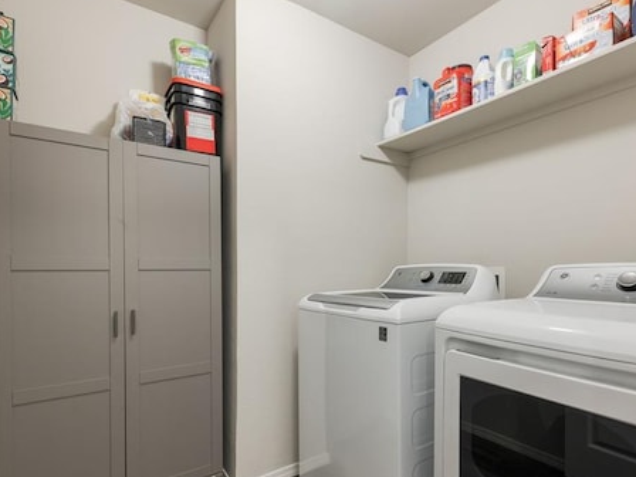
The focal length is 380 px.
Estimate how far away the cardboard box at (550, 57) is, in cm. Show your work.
Edge pixels: (549, 35), (547, 73)
Physical size ≈ 15.3 cm
Apparent size = sqrt((549 - 547)^2 + (73 - 35)^2) = 38 px
Distance from the camera = focal length * physical size / apparent size = 380 * 15.3 / 38 = 153.0 cm
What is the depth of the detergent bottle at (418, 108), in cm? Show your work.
Edge pixels: (419, 78), (416, 128)
Physical size ≈ 27.9 cm
Apparent size = sqrt((419 - 416)^2 + (128 - 78)^2) = 50 px
Distance from the camera = focal length * physical size / apparent size = 380 * 27.9 / 50 = 212.0 cm
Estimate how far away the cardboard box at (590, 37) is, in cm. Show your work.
Edge pixels: (555, 56), (621, 23)
Physical size ≈ 27.3 cm
Apparent size = sqrt((621 - 555)^2 + (56 - 23)^2) = 74 px
Distance from the camera = focal length * physical size / apparent size = 380 * 27.3 / 74 = 140.2 cm
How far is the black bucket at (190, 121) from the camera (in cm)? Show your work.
Edge pixels: (193, 80), (193, 152)
Physical size ≈ 34.9 cm
Apparent size = 152 - 80 = 72 px
Distance from the camera = focal length * physical size / apparent size = 380 * 34.9 / 72 = 184.2 cm
